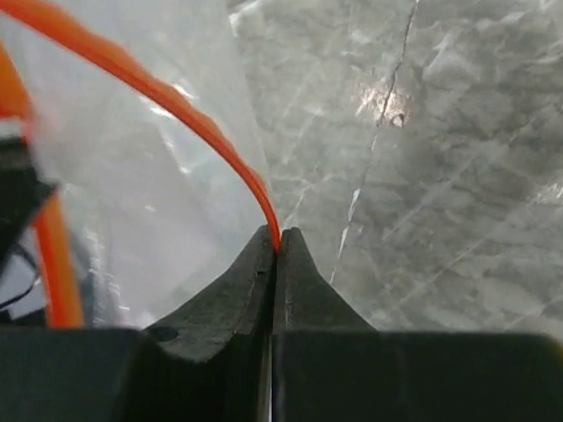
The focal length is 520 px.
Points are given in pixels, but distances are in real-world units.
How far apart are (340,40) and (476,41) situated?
0.223 feet

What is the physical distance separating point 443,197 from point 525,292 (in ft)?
0.169

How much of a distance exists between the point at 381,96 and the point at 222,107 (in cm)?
11.4

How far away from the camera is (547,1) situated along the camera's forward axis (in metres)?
0.177

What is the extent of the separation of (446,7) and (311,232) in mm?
138

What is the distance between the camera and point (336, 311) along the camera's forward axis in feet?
0.287

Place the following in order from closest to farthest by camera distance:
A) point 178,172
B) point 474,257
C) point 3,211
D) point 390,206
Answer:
point 3,211
point 474,257
point 390,206
point 178,172

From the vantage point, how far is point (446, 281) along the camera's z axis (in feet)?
0.783

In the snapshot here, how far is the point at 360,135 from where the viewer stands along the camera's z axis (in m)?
0.250

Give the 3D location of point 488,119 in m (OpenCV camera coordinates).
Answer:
(0.084, -0.037, 0.204)

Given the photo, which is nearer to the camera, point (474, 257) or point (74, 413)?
point (74, 413)

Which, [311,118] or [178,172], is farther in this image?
[178,172]

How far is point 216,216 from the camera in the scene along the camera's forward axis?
0.347 m

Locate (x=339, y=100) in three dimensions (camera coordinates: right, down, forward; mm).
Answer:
(29, -55, 254)

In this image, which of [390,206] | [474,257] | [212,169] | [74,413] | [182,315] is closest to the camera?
[74,413]

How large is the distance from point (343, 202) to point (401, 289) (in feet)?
0.172

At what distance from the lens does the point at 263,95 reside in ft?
0.951

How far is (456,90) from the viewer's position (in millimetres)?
210

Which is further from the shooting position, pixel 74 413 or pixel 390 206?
pixel 390 206

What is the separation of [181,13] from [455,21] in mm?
181

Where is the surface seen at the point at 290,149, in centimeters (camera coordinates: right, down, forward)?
(0.5, -3.4, 28.5)

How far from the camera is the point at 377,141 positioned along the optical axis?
0.801 feet

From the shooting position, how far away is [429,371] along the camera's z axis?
0.033 meters
